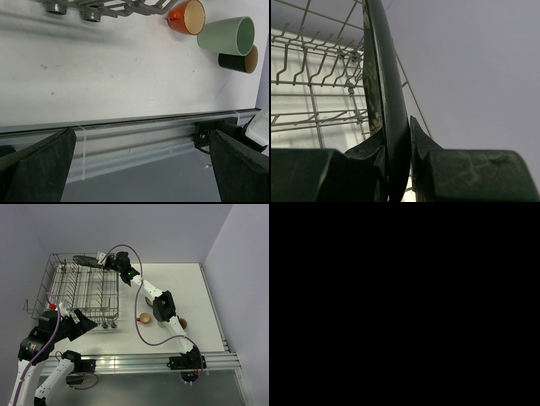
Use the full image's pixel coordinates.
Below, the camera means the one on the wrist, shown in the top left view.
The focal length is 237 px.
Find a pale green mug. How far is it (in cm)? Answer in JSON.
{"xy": [228, 33], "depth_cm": 47.1}
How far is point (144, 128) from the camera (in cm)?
48.3
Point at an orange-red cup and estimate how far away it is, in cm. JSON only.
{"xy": [188, 16], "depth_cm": 42.9}
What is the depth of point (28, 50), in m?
0.315
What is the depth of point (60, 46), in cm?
34.2
